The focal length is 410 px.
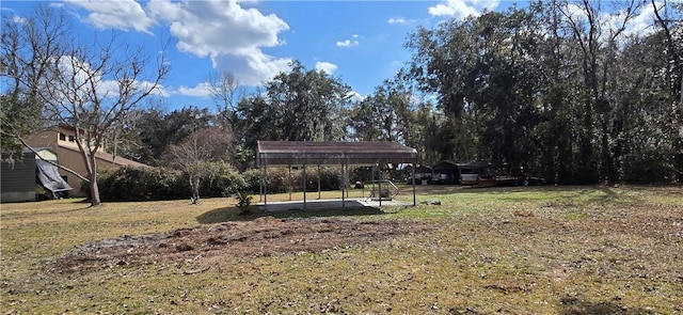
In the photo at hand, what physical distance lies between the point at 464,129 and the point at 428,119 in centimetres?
519

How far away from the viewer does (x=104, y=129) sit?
63.9 ft

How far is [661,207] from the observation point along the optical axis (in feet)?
42.2

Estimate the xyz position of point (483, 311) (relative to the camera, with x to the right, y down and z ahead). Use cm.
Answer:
(152, 164, 436)

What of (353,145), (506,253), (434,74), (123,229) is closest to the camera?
(506,253)

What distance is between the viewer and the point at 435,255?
6996mm

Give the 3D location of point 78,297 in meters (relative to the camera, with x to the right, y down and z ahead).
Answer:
(-3.46, 1.84, 5.37)

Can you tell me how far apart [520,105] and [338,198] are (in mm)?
19488

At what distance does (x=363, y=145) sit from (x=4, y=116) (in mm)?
16171

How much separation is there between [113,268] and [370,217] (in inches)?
283

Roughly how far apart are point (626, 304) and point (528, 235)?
444 cm

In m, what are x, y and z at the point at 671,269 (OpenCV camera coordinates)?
(4.66, 1.58, 5.76)

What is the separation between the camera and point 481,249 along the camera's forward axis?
7410 millimetres

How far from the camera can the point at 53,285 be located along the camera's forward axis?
19.6 ft

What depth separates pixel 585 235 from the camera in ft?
28.2

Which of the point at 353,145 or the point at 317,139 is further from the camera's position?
the point at 317,139

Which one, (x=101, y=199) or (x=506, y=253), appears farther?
(x=101, y=199)

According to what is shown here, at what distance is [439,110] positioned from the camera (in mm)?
40625

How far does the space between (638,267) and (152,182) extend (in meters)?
24.7

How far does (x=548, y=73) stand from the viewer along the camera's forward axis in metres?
31.2

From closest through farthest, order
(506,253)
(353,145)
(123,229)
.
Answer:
1. (506,253)
2. (123,229)
3. (353,145)

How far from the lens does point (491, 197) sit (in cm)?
1884

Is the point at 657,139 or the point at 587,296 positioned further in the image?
the point at 657,139
